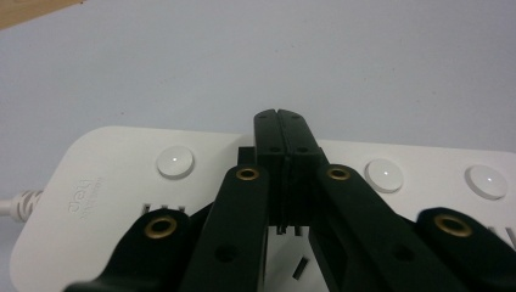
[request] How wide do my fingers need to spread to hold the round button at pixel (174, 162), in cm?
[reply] Roughly 1.5 centimetres
